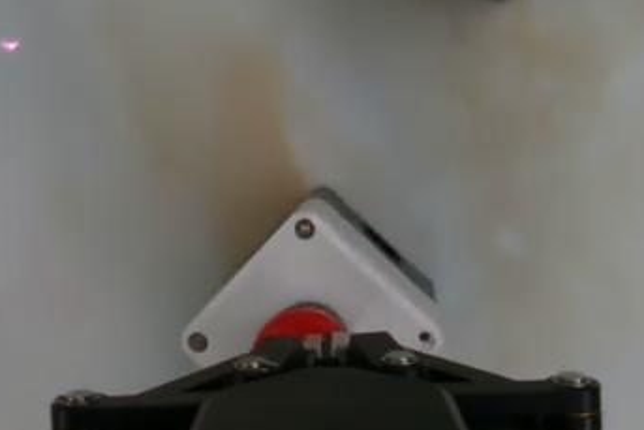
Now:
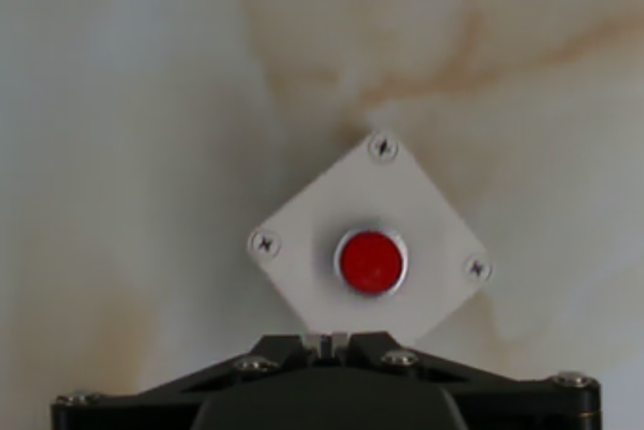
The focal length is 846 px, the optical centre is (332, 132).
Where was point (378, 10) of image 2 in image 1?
out of view
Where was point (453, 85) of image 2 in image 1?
out of view
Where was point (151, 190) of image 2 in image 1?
out of view
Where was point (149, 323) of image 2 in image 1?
[271, 6]
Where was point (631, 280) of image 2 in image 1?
out of view
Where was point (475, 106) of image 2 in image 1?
out of view
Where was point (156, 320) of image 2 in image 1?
out of view
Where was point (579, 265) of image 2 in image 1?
out of view
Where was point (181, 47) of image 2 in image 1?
out of view
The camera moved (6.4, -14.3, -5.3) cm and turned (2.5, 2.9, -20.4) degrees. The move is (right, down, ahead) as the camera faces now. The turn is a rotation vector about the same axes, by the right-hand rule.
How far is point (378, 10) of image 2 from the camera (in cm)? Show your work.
In image 1: out of view, so can't triangulate
Depth: about 41.5 cm
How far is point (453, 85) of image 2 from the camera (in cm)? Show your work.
In image 1: out of view, so can't triangulate
Depth: about 41.3 cm
